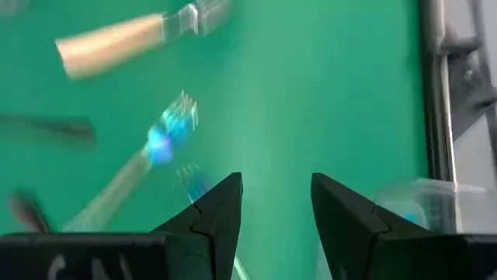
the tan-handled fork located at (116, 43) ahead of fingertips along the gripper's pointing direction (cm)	22.9
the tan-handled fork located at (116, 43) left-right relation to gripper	left
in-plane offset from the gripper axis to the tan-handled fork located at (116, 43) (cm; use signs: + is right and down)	[-17.2, -6.0]
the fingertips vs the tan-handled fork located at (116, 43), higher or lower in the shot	lower
